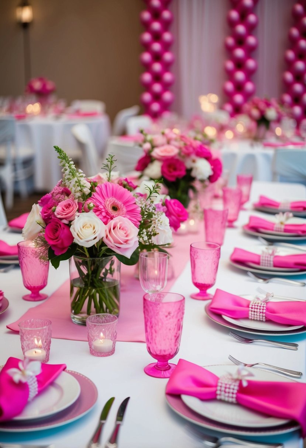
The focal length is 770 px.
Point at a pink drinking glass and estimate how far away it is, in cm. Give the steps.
Position in the image: (162, 330)
Endpoints: (160, 377), (165, 292)
Size in the image = sqrt((165 - 160)^2 + (377 - 292)^2) = 85 px
Physical size ≈ 16.8 cm
Depth = focal length * physical size / size in the image = 770 * 16.8 / 85 = 152.2 cm
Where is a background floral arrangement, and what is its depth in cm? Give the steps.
Position in the image: (178, 163)
Endpoints: (142, 147), (217, 178)
Size in the image = sqrt((217 - 142)^2 + (178 - 147)^2) = 81 px
Physical size ≈ 26.8 cm
Depth = focal length * physical size / size in the image = 770 * 26.8 / 81 = 254.8 cm
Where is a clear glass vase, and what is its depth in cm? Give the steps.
Position in the image: (94, 287)
Endpoints: (84, 325), (101, 257)
Size in the image = sqrt((101 - 84)^2 + (325 - 257)^2) = 70 px
Physical size ≈ 16.1 cm
Depth = focal length * physical size / size in the image = 770 * 16.1 / 70 = 177.1 cm
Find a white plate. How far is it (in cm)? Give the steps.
Position in the image: (235, 409)
Endpoints: (183, 402), (289, 420)
Size in the image = sqrt((289 - 183)^2 + (420 - 402)^2) = 108 px
Physical size ≈ 19.5 cm
Depth = focal length * physical size / size in the image = 770 * 19.5 / 108 = 139.0 cm
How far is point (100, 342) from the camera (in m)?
1.62
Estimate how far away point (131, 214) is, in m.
1.72
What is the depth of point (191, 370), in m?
1.48
